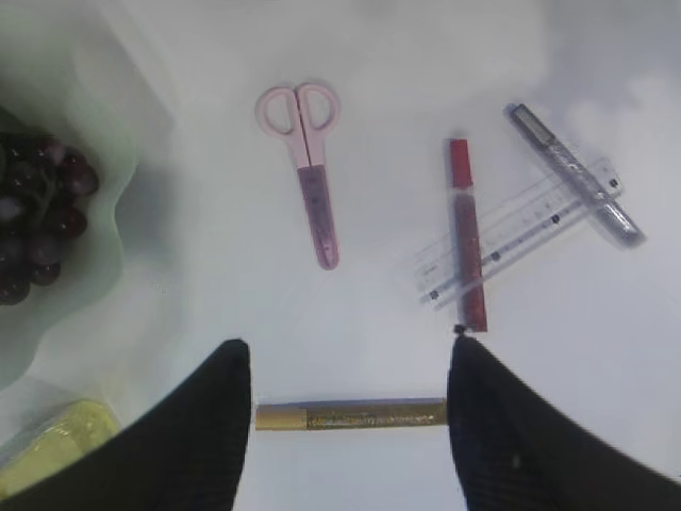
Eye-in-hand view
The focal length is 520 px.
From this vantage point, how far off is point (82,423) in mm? Point (82,423) sits about 313 millimetres away.
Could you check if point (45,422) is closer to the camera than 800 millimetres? yes
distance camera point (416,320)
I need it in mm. Around 355 millimetres.
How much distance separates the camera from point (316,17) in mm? Close to 353 millimetres.
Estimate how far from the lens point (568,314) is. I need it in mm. It's roughly 371 millimetres from the lens.
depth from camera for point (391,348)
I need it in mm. The depth is 351 millimetres.
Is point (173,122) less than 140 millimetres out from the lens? no
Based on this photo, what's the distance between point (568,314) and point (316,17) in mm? Close to 269 millimetres.
